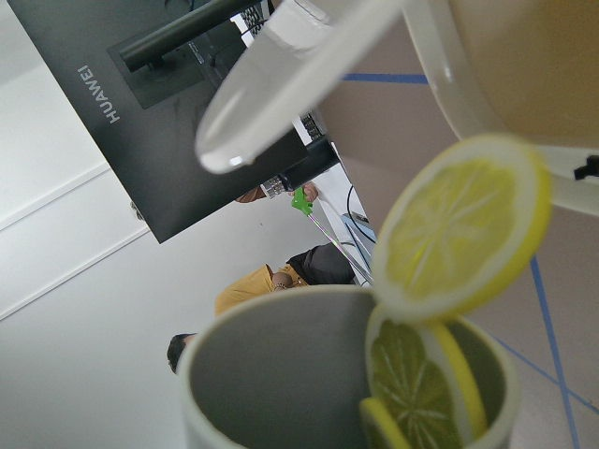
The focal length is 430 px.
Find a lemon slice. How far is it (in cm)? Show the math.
Position in the image: (464, 228)
Opposite edges: (391, 309), (535, 149)
Apparent size = √((535 - 391)² + (309 - 149)²) = 215 px
Physical size ≈ 6.6 cm
Distance from the camera = focal length × physical size / apparent size = 430 × 6.6 / 215 = 13.2 cm
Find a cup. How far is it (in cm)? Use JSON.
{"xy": [273, 376], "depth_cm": 14.9}
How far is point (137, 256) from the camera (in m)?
2.627
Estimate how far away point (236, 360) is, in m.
0.139
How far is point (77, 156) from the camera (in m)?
2.356
